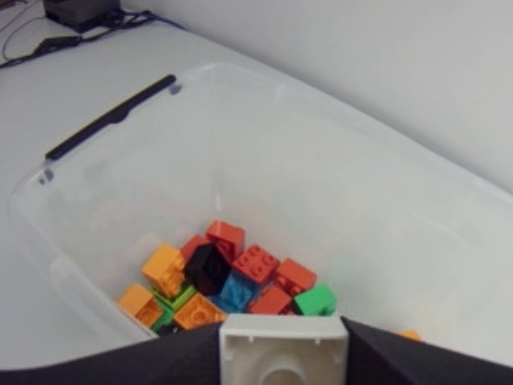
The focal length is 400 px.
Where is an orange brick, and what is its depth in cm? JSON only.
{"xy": [162, 270], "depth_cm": 30.1}
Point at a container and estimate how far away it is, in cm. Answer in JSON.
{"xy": [244, 150], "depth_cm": 30.3}
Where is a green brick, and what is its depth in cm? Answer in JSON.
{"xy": [313, 303], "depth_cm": 31.6}
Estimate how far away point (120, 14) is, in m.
0.733
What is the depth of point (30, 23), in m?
0.781
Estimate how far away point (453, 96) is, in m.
0.457
